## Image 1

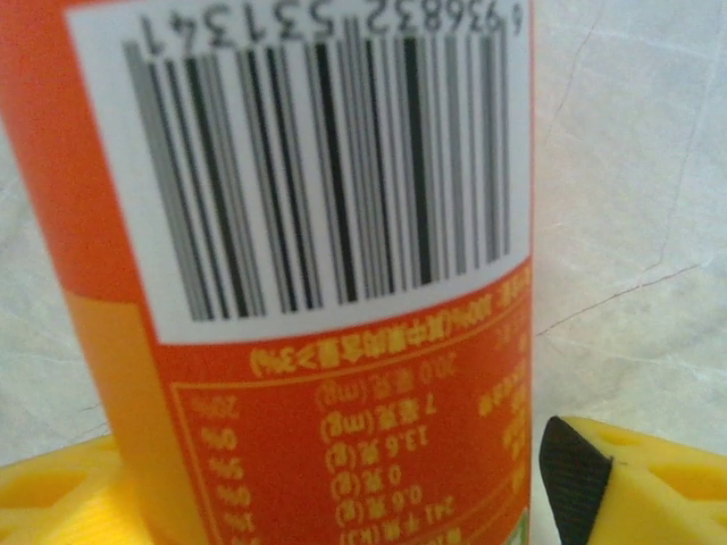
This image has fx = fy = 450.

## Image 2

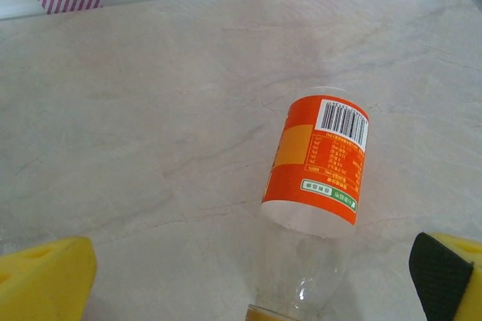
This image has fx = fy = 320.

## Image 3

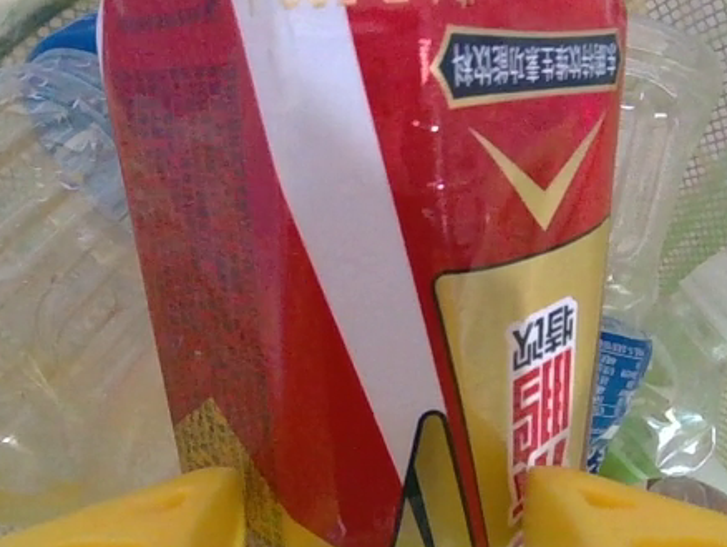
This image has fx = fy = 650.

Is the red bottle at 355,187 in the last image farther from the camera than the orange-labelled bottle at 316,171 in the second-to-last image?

No

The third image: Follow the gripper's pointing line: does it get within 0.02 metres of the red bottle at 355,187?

No

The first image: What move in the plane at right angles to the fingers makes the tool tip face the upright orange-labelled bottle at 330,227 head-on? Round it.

Left: 0.00 metres, then up: 0.06 metres

